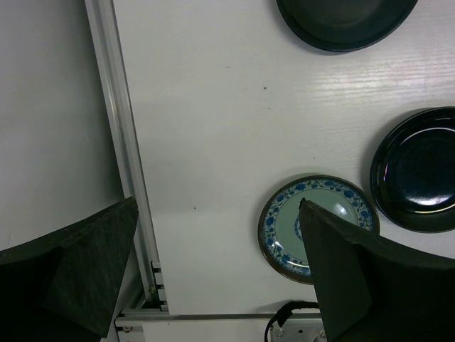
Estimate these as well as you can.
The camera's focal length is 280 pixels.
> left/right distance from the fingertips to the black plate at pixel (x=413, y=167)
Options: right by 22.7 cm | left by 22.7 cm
right by 22.7 cm
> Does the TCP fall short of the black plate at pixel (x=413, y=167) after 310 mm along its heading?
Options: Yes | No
No
